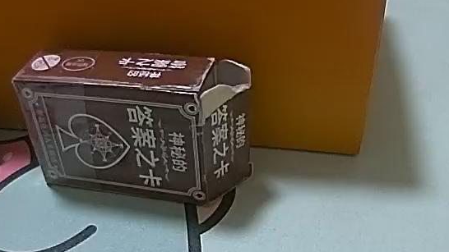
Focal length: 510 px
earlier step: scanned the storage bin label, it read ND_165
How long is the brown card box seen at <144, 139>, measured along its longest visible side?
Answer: 77 millimeters
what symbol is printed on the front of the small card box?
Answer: a spade outline with a star-like design inside
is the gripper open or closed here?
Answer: can't tell, no gripper in view
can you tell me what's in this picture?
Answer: a small dark brown card box with chinese writing and an open end flap lies on a pale surface with black line drawings, in front of a big orange-yellow object.
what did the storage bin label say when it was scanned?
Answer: ND_165
